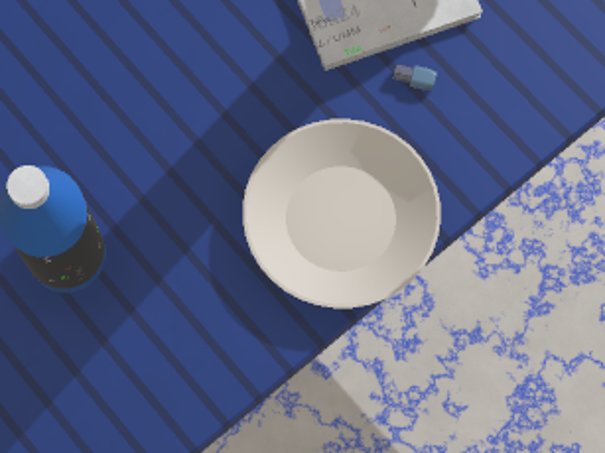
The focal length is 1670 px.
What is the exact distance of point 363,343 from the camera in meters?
2.03

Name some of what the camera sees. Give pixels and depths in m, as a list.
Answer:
- plate (341, 213): 1.421 m
- bottle (52, 227): 1.252 m

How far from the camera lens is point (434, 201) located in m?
1.40

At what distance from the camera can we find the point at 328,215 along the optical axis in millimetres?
1421

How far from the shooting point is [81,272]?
1.36 meters

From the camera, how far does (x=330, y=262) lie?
141.0cm

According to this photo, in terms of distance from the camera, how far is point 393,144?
1.42m

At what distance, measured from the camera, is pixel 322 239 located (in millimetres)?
1415
